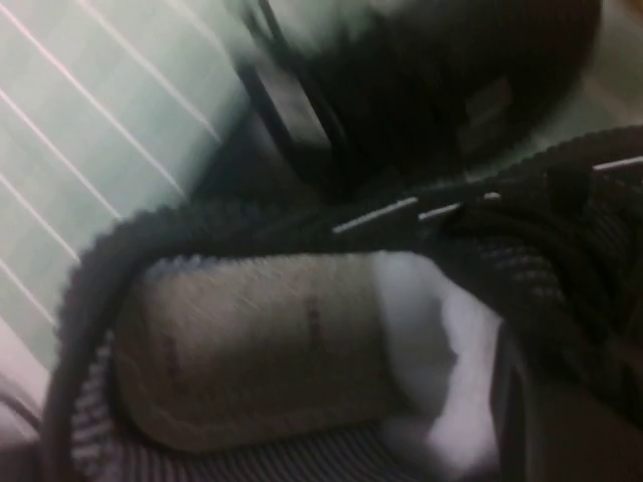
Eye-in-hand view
- Say the depth of the spot at (69, 54).
- roughly 40.4 cm
- Compared with the spot at (621, 445), is the spot at (191, 172) closer to the camera?
- no
- Less than 60 cm from the camera: is that where the spot at (40, 254) is?
- yes
- Distance from the spot at (69, 54) to the spot at (621, 445)?
- roughly 41.5 cm
- how far is the spot at (225, 47) from the spot at (40, 254) in real life
- roughly 17.8 cm
- I want to know how far the spot at (225, 47) is from the camera.
- roughly 38.7 cm
- The spot at (89, 123) is how far from the camera?
- roughly 39.6 cm
- From the viewpoint of this shot, is the spot at (42, 220) under 18 cm away?
- no
